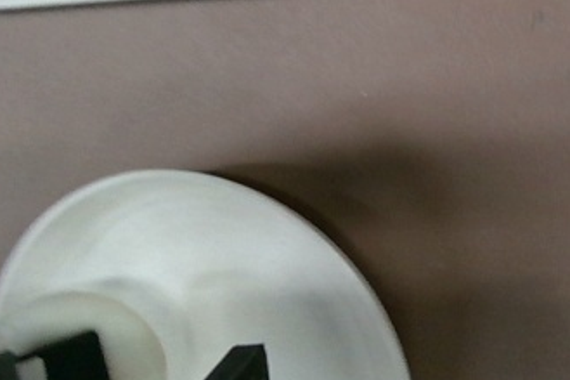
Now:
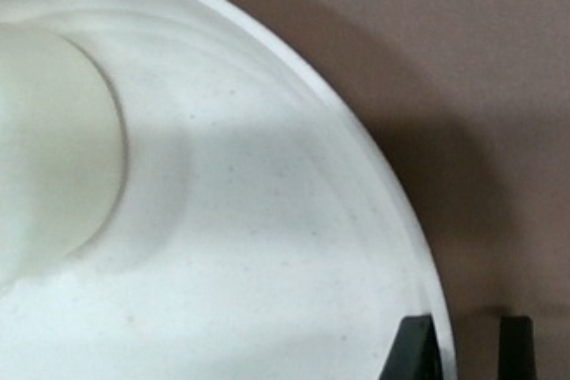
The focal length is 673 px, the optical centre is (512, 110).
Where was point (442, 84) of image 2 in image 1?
[410, 242]
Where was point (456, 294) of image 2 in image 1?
[422, 368]
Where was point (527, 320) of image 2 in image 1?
on the gripper
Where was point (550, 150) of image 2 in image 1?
[475, 282]
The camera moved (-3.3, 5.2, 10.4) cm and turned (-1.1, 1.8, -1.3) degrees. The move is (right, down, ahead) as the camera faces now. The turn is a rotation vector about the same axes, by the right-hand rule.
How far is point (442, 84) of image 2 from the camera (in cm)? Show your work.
Same point in image 1: (410, 242)
Lens distortion: small
With the camera's turn undone = (410, 242) rotated by (1.1, -1.8, 1.3) degrees = (386, 227)
Shift in y = 227 - 84 = 143 px
Pixels from centre = 227 - 110 = 117 px
Depth = (focal length × move down - pixels from centre × move ahead) / shift = (673 × 5.2 - 117 × 10.4) / 143 = (3499.6 - 1216.8) / 143 = 2282.8 / 143 = 16.0 cm
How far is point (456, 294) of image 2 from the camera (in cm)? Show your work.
Same point in image 1: (422, 368)
Lens distortion: small
With the camera's turn undone = (422, 368) rotated by (1.1, -1.8, 1.3) degrees = (395, 352)
Shift in x = 395 - 456 = -61 px
Pixels from centre = 395 - 512 = -117 px
Depth = (focal length × move right - pixels from centre × move ahead) / shift = (673 × (-3.3) - (-117) × 10.4) / (-61) = (-2220.9 - (-1216.8)) / (-61) = -1004.1 / (-61) = 16.5 cm
